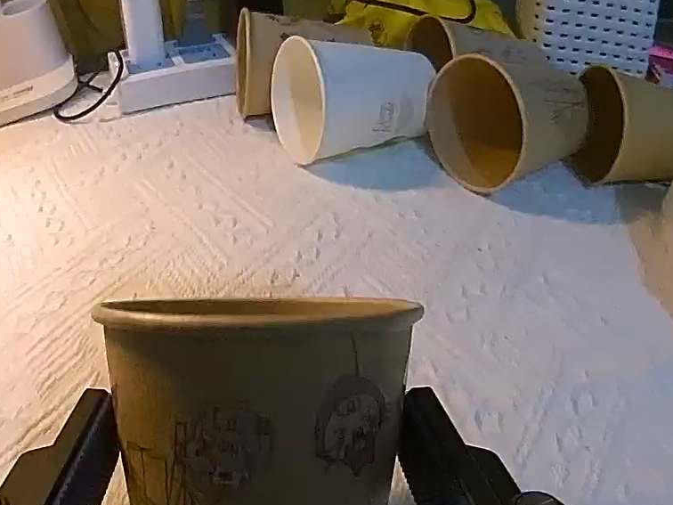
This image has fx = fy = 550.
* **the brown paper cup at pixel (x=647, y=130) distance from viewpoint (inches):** 9.2
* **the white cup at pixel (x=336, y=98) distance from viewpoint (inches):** 10.5
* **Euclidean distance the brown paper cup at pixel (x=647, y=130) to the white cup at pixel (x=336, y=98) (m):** 0.173
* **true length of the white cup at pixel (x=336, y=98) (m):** 0.091
